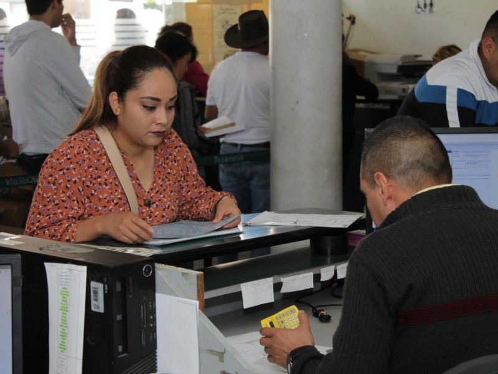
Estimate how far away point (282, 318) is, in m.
2.018
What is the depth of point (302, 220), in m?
2.506
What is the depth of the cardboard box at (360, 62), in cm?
684.8
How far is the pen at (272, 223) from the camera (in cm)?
242.8
